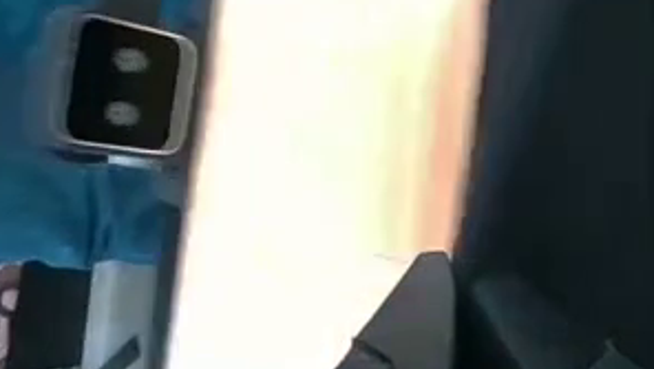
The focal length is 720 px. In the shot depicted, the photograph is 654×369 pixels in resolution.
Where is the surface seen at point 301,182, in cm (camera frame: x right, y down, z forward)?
(-0.7, -0.1, 21.7)

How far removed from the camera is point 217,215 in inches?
9.73

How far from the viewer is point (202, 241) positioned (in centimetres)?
25.3

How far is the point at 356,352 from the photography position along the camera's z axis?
7.3 cm

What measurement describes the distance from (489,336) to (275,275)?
0.147m

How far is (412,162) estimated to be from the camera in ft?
0.613

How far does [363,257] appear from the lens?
19.8 centimetres

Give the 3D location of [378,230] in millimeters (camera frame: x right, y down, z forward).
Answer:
(15, 13, 194)

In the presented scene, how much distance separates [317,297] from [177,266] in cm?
7.3

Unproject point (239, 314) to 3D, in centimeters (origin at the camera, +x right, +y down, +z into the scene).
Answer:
(-2.7, 4.2, 23.6)

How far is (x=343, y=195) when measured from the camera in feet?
0.670

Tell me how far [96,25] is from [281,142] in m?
0.071

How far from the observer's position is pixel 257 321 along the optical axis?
229 mm

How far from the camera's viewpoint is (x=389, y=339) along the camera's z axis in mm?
75

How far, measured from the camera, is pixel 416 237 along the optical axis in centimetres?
18.4
